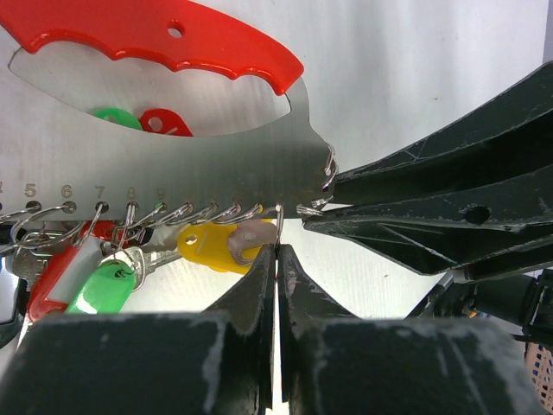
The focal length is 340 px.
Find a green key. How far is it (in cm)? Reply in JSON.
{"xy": [104, 293], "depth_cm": 13.2}
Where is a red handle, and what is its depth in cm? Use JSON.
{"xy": [210, 41], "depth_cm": 13.9}
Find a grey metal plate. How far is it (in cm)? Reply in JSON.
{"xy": [54, 146], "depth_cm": 11.8}
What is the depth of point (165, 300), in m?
0.167
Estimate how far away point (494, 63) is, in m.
0.375
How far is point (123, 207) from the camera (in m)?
0.128
